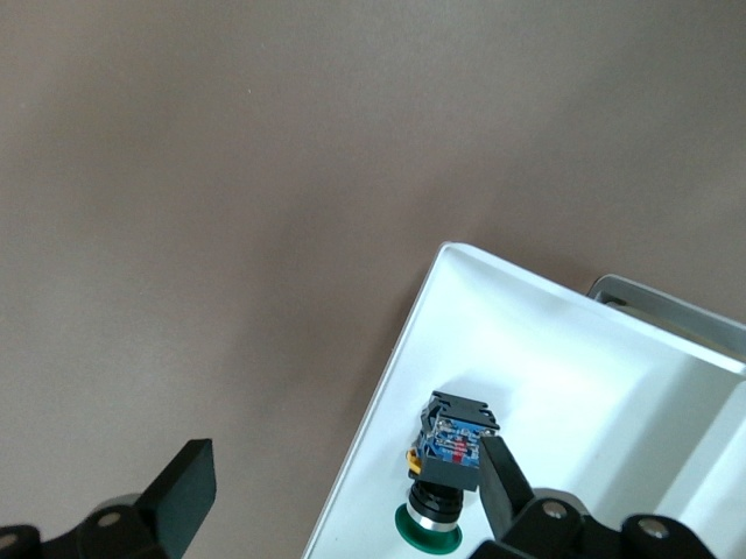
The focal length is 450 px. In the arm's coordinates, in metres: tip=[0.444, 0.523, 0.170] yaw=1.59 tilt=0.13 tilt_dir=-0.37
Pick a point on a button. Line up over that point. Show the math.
Button: pixel (450, 472)
Spot straight below the gripper: (369, 309)
Gap right in the image ≈ 0.046 m
Gap up in the image ≈ -0.051 m
Image right, in the arm's axes = (cos(yaw), sin(yaw)) = (cos(1.59), sin(1.59)) = (-0.019, 1.000)
Image up, in the arm's axes = (-sin(yaw), cos(yaw)) = (-1.000, -0.019)
Move = gap right × image right + gap up × image up = 0.046 × (-0.019, 1.000) + (-0.051) × (-1.000, -0.019) = (0.050, 0.047) m
Goal = tip + move = (0.444, 0.523) + (0.050, 0.047) = (0.494, 0.570) m
Length of the move = √(0.050² + 0.047²) = 0.069 m
Lined up before moving (within 0.02 m)? 0.069 ≥ 0.02, so no
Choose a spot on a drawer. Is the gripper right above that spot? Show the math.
Drawer: pixel (558, 361)
Spot straight below the gripper: (369, 309)
Gap right in the image ≈ 0.109 m
Gap up in the image ≈ -0.007 m
Image right, in the arm's axes = (cos(yaw), sin(yaw)) = (cos(1.59), sin(1.59)) = (-0.019, 1.000)
Image up, in the arm's axes = (-sin(yaw), cos(yaw)) = (-1.000, -0.019)
Move = gap right × image right + gap up × image up = 0.109 × (-0.019, 1.000) + (-0.007) × (-1.000, -0.019) = (0.005, 0.109) m
Goal = tip + move = (0.444, 0.523) + (0.005, 0.109) = (0.449, 0.632) m
Length of the move = √(0.005² + 0.109²) = 0.109 m
Lined up (within 0.02 m)? 0.109 ≥ 0.02, so no
